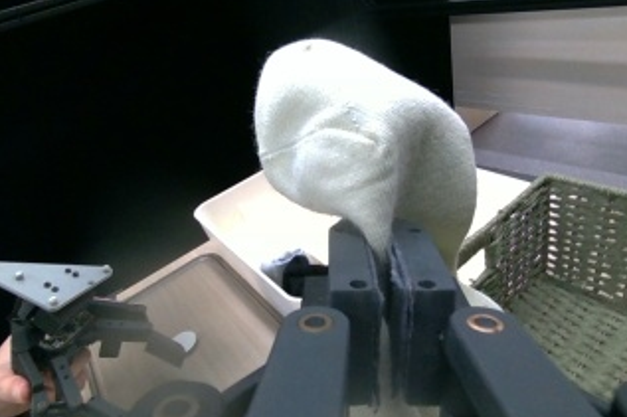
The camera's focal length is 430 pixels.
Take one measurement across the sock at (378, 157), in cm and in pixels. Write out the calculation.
Actual size ~ 6.9 cm
Opposite edges: (258, 91), (474, 211)
Apparent size = sqrt((474 - 258)**2 + (211 - 91)**2) = 247 px
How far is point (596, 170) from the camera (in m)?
1.61
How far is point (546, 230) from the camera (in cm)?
40.7
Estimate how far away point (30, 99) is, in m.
1.10
